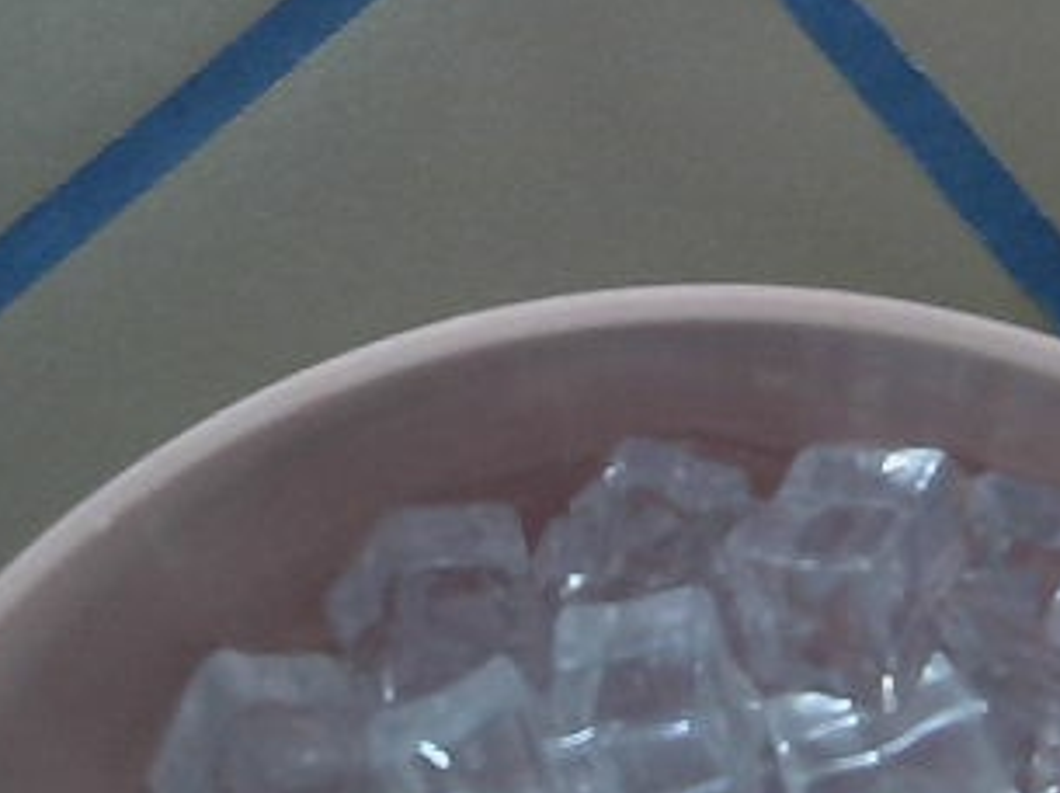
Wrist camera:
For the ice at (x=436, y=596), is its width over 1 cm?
yes
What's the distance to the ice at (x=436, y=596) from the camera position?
20.3 cm
